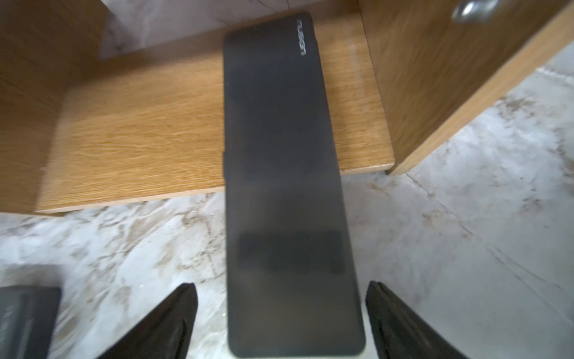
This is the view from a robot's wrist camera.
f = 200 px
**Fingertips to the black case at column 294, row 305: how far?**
My estimate: 12 millimetres.

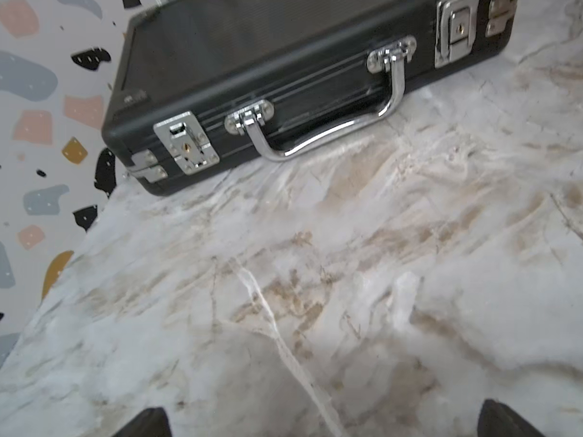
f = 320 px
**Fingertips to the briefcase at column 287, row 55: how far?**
My estimate: 197 millimetres.

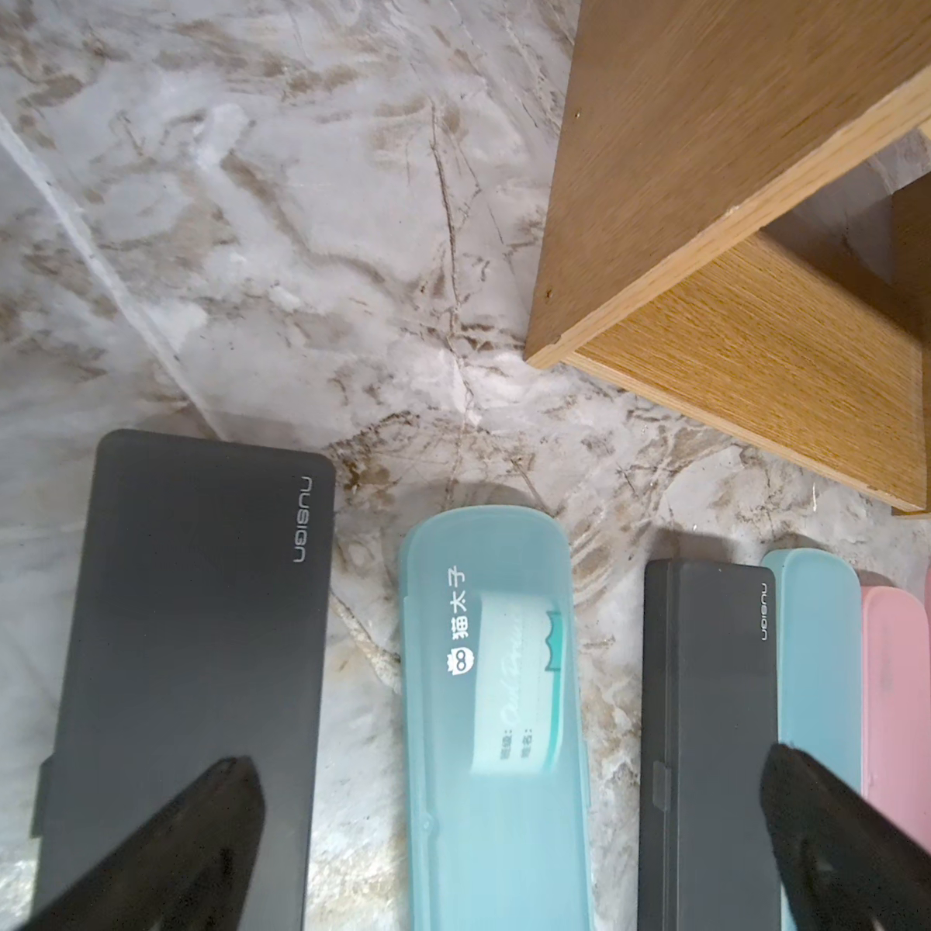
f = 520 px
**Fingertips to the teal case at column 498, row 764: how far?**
My estimate: 119 millimetres.

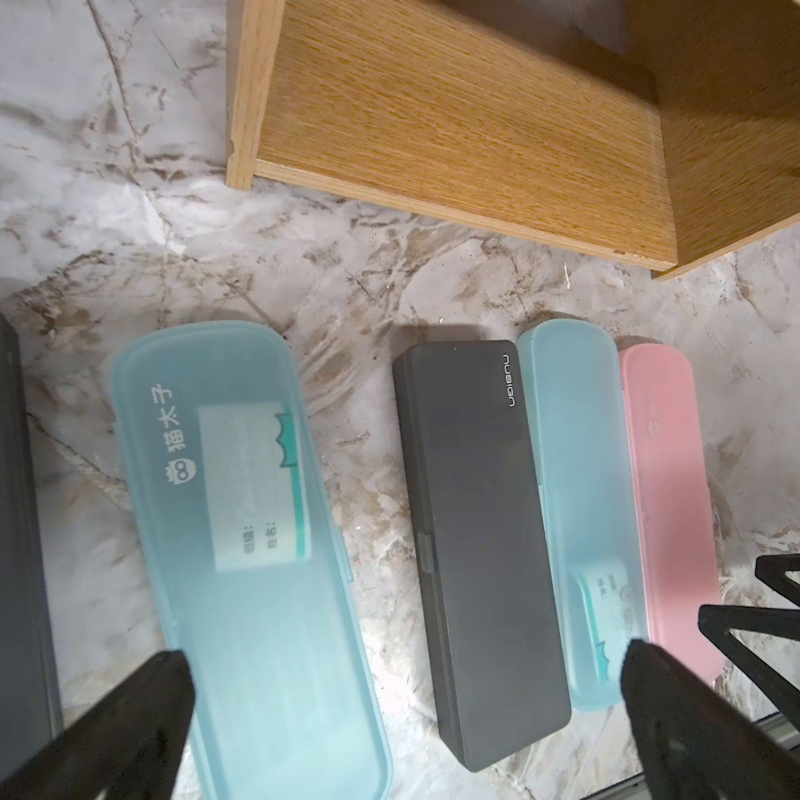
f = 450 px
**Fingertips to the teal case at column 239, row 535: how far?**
My estimate: 113 millimetres.

